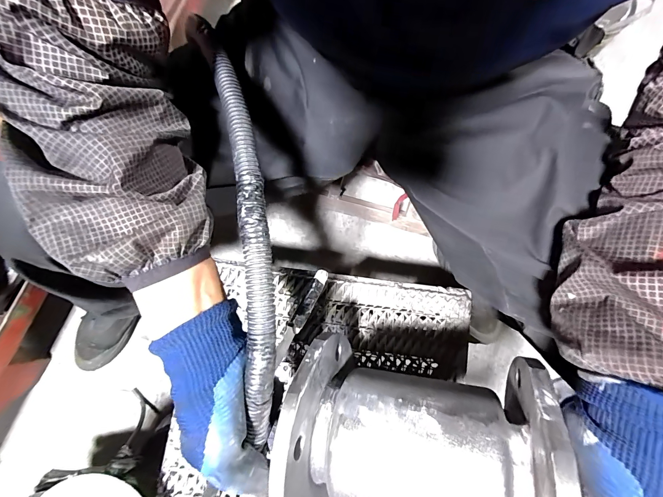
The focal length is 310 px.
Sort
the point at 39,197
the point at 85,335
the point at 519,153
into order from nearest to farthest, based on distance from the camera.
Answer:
the point at 39,197, the point at 519,153, the point at 85,335

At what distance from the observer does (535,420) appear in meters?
0.223

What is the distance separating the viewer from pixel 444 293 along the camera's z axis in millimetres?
451

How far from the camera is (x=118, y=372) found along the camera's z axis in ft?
2.015

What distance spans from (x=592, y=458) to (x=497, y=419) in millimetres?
66

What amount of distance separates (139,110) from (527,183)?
31.6 centimetres

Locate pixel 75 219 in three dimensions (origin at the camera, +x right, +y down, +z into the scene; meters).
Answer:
(-0.163, -0.018, 0.199)

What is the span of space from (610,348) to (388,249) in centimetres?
49.4

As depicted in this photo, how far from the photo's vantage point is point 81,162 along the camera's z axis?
7.30 inches

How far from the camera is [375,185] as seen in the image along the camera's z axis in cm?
70.2

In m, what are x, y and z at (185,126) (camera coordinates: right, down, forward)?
(-0.114, -0.095, 0.243)

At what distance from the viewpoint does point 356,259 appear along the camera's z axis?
0.669 meters

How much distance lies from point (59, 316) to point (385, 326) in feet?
2.113

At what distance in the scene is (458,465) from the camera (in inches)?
8.80

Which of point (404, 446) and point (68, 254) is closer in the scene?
point (68, 254)

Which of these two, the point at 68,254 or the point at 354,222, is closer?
the point at 68,254

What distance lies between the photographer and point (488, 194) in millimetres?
301

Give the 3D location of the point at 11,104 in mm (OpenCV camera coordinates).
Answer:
(-181, -81, 176)

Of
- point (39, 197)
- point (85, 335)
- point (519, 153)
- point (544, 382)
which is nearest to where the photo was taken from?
point (39, 197)

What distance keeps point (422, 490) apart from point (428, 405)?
0.185ft

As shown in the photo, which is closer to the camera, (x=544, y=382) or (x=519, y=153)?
(x=544, y=382)

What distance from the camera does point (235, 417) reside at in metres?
0.211

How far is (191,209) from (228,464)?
0.171 metres
